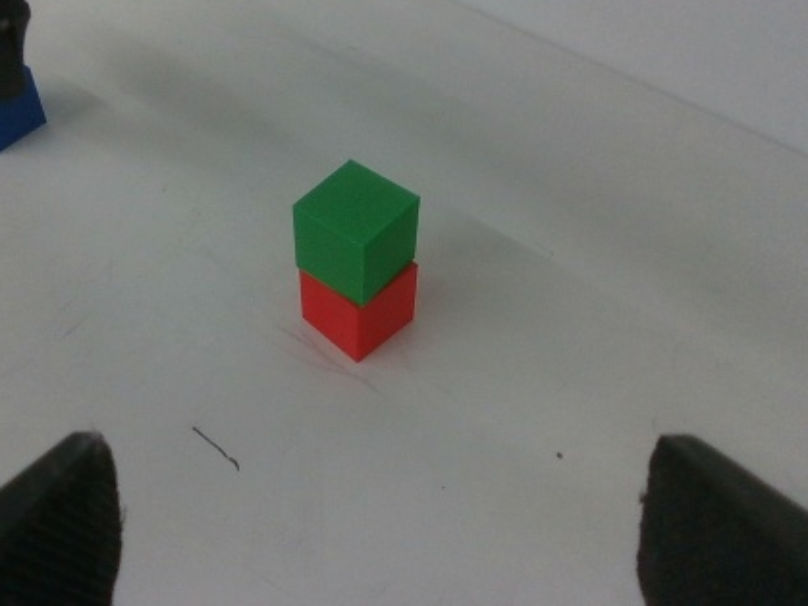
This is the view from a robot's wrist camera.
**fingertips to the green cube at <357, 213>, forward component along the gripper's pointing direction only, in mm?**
Looks like 340 millimetres.

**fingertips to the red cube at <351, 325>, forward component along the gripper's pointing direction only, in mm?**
Looks like 360 millimetres.

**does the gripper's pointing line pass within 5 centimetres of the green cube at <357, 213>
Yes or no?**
No.

